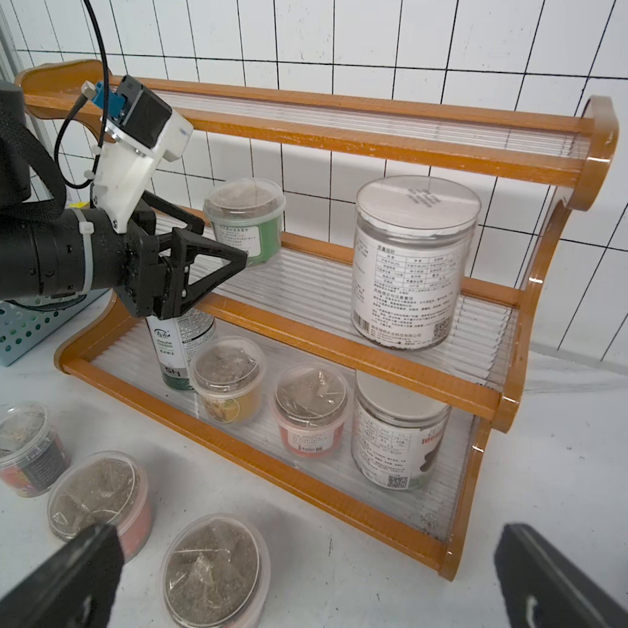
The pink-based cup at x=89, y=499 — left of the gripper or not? yes
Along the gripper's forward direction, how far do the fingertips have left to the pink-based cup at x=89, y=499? about 6.6 inches
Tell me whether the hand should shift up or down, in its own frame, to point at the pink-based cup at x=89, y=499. down
